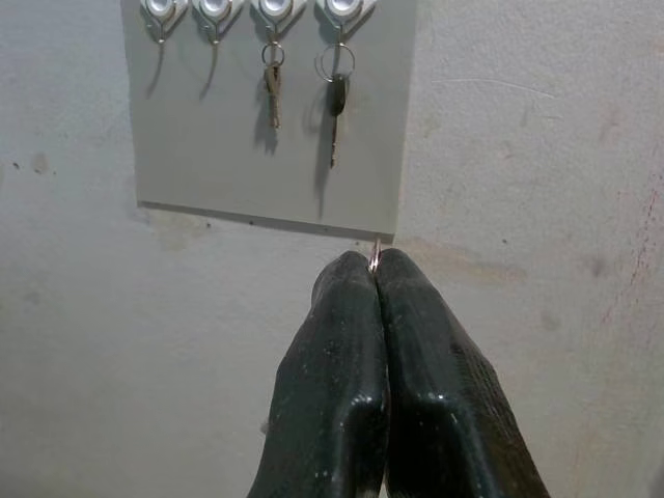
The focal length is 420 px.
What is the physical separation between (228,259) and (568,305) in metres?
0.34

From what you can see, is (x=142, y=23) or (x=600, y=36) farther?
(x=142, y=23)

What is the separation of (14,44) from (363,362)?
59.9cm

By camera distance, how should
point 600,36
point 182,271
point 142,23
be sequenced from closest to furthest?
1. point 600,36
2. point 142,23
3. point 182,271

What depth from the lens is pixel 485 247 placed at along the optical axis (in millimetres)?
382

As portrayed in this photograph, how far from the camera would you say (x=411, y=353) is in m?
0.06

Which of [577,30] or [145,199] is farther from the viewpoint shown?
[145,199]

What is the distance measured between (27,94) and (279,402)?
581 millimetres

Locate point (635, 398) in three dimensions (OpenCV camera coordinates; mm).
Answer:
(282, 146, 384)

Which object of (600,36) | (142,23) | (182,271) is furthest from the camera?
(182,271)

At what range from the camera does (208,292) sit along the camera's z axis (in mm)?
483

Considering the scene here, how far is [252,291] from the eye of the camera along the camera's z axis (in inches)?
18.25

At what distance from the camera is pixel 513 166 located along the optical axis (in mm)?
358

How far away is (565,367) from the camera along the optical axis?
39.4 centimetres

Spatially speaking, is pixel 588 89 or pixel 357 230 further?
pixel 357 230

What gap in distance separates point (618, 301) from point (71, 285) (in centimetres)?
62.5

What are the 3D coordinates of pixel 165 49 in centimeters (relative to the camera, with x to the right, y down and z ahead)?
(-16.6, -19.2, 41.3)

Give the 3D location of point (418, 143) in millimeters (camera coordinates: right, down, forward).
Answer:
(77, -88, 370)

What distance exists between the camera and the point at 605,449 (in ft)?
1.33

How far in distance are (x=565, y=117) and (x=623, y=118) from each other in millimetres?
41

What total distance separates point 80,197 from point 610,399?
614 millimetres

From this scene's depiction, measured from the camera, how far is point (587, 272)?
14.41 inches

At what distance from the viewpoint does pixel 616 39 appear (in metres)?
0.32
